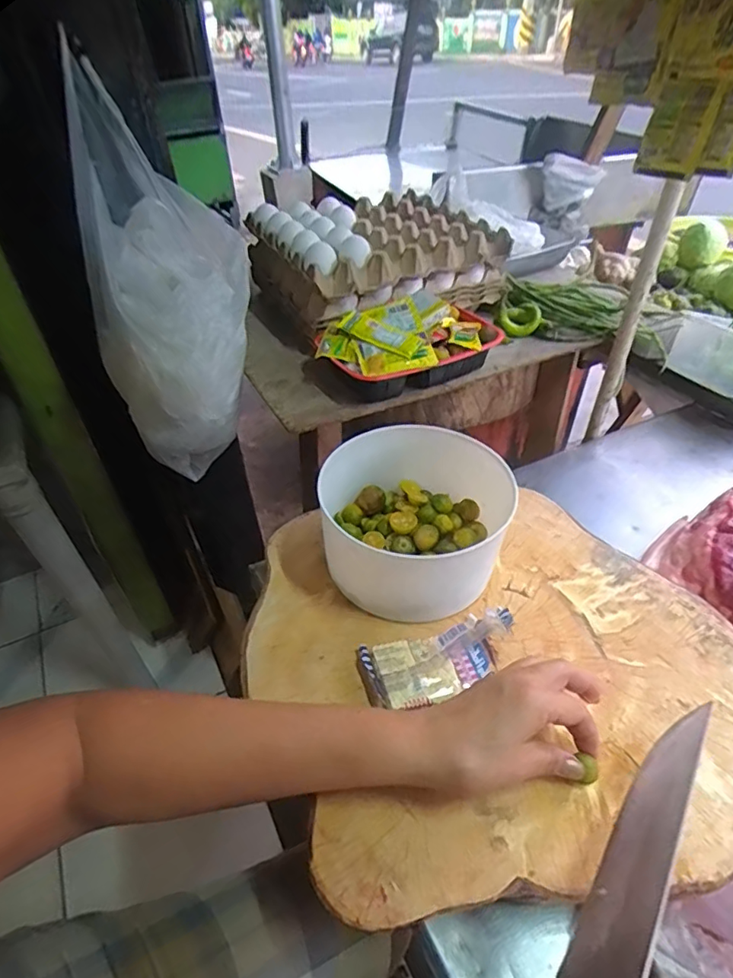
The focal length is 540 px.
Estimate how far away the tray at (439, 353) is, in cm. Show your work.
Opposite edges: (332, 366), (492, 323)
Actual span ≈ 20.2 cm
Span in pixels = √((492 − 332)² + (366 − 323)²) = 166 px
Depth = focal length × actual span ÷ span in pixels = 540 × 20.2 ÷ 166 = 65.7 cm
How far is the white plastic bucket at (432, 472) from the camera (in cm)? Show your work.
Opposite edges: (317, 498), (518, 498)
Actual span ≈ 18.5 cm
Span in pixels = 518 − 317 = 201 px
Depth = focal length × actual span ÷ span in pixels = 540 × 18.5 ÷ 201 = 49.7 cm
